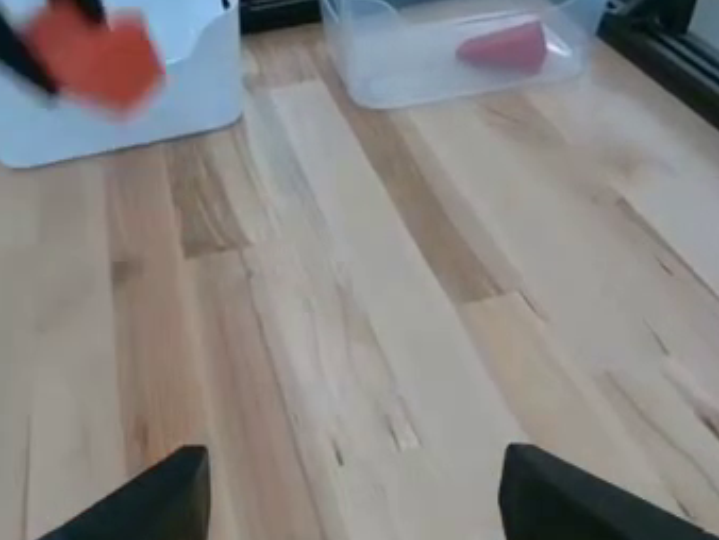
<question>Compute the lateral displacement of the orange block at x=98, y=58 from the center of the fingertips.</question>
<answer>For the orange block at x=98, y=58: 9.3 cm left.</answer>
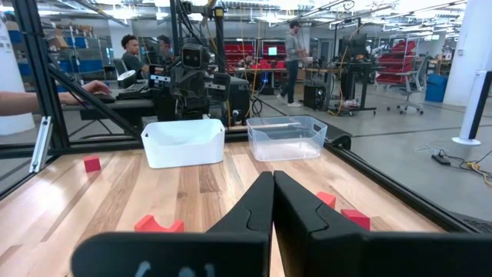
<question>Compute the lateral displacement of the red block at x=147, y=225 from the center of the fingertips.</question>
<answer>For the red block at x=147, y=225: 15.2 cm left.</answer>
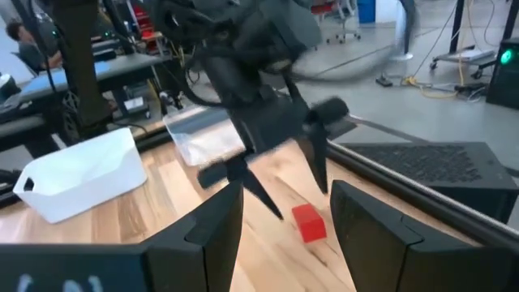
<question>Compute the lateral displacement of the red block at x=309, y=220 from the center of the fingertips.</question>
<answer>For the red block at x=309, y=220: 4.9 cm right.</answer>
